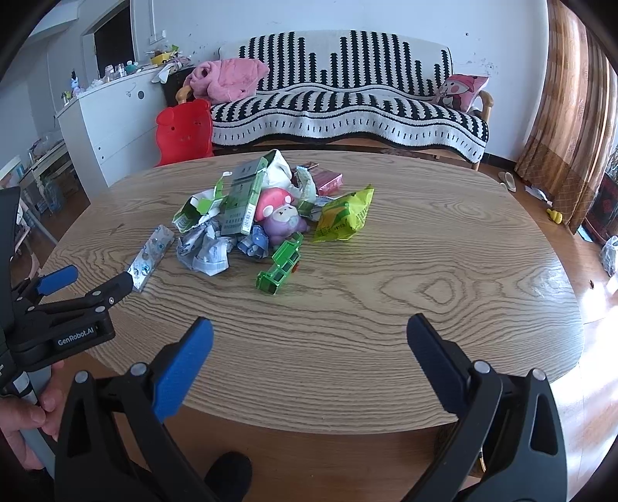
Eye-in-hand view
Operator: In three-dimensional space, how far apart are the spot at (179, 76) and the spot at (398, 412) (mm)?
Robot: Around 1989 mm.
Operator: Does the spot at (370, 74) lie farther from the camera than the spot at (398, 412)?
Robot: yes
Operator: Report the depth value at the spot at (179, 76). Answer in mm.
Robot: About 1139 mm.
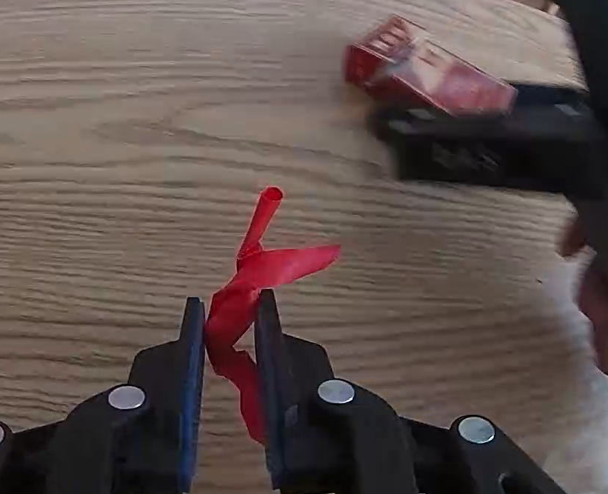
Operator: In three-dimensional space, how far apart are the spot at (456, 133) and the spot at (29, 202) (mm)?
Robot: Around 164 mm.
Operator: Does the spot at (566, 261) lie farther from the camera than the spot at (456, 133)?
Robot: yes
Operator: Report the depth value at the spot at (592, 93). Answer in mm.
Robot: About 118 mm.
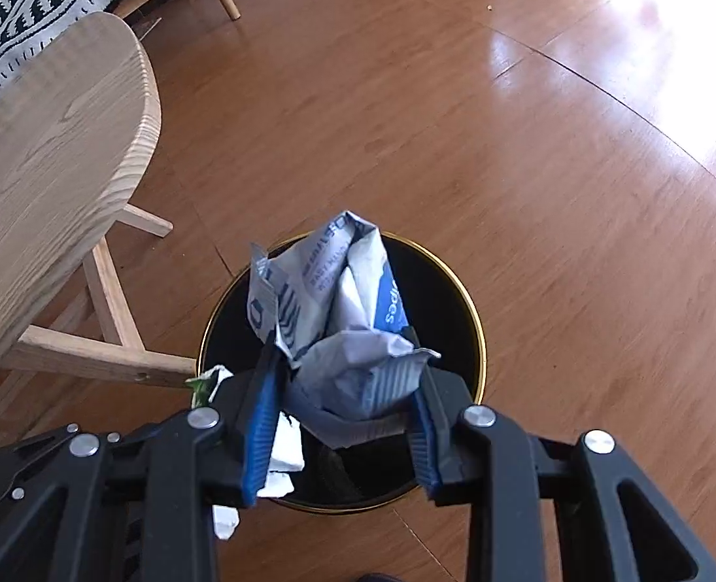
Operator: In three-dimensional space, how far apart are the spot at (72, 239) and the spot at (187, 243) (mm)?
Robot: Around 586 mm.
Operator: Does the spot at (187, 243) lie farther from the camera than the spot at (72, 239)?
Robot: yes
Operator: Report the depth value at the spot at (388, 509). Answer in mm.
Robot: About 484 mm.
